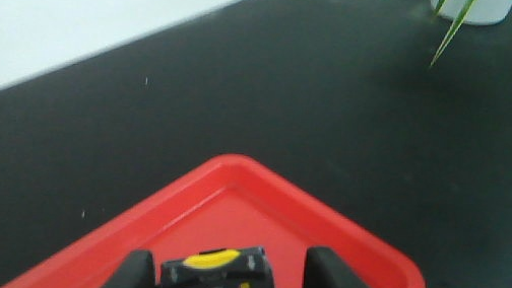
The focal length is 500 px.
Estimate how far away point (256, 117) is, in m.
0.714
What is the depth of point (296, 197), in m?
0.515
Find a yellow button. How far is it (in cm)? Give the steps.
Position in the image: (215, 260)
Edges: (185, 264), (237, 256)
Span in pixels = sqrt((237 - 185)^2 + (264 - 256)^2) = 53 px
True span ≈ 1.3 cm
Distance from the camera = focal length * true span / span in pixels = 500 * 1.3 / 53 = 12.3 cm
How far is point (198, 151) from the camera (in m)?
0.657
